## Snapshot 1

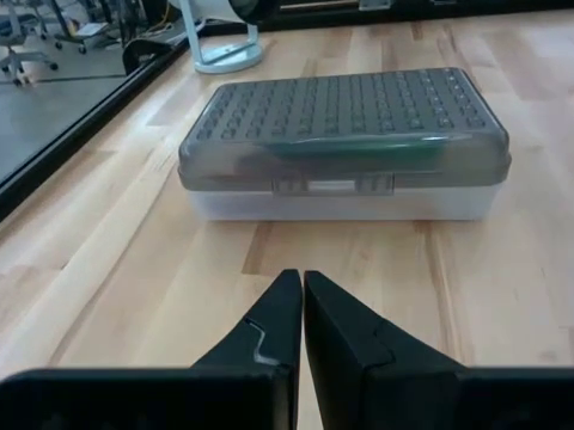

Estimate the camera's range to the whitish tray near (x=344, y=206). approximately 244mm
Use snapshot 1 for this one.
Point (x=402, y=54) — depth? approximately 486mm
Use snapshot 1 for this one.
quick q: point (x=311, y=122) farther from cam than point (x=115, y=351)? yep
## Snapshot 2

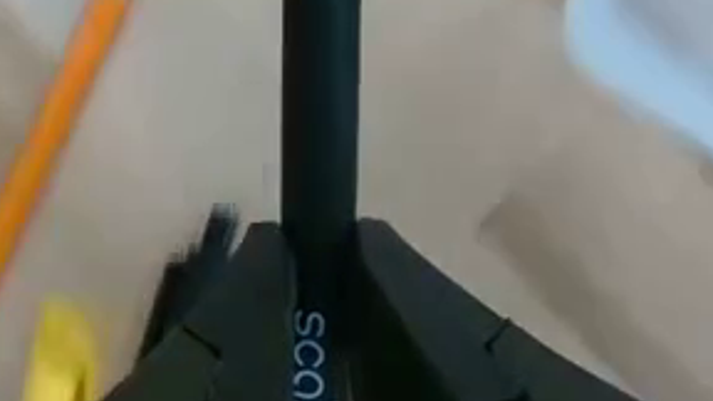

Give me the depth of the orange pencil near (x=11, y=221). approximately 166mm
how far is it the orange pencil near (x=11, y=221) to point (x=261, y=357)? approximately 117mm
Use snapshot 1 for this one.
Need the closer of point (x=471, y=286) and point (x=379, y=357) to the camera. point (x=379, y=357)
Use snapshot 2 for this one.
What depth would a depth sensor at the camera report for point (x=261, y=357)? approximately 70mm
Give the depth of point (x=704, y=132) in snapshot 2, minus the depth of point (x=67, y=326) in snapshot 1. -33mm
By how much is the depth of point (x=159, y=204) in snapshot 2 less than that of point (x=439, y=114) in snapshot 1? 67mm
